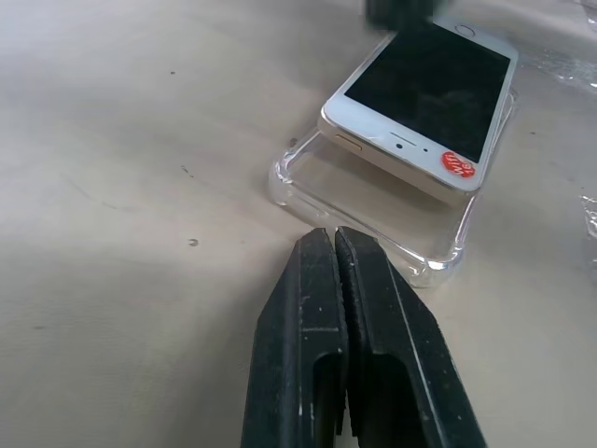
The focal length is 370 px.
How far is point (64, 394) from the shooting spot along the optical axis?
7.4 centimetres

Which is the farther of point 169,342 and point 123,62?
point 123,62

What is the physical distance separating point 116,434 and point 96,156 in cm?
7.5

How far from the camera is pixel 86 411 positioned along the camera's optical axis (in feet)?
0.241

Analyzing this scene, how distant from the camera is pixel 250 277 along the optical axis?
3.82 inches

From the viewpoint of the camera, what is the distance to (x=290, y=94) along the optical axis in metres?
0.141

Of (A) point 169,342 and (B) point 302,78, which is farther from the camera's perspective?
(B) point 302,78

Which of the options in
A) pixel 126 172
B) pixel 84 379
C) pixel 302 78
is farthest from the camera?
pixel 302 78

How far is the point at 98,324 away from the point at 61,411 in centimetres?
1.8

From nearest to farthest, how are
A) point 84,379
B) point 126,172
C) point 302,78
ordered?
point 84,379 → point 126,172 → point 302,78

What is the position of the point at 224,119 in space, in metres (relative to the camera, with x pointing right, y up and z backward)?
(-0.026, 0.036, -0.126)

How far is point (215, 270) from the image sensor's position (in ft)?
0.316

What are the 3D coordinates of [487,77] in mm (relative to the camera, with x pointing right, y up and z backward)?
(80, 63, -154)

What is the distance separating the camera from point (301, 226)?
110 millimetres

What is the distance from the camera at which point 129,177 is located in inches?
4.18

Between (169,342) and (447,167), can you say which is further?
(447,167)

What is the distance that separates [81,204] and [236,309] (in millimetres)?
51

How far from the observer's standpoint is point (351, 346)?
0.202ft

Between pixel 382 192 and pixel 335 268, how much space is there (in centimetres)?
5.7

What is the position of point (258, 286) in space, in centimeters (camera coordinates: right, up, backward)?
(-1.0, -1.6, -9.6)

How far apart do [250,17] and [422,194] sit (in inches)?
4.46

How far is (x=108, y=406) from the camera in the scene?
2.94 inches
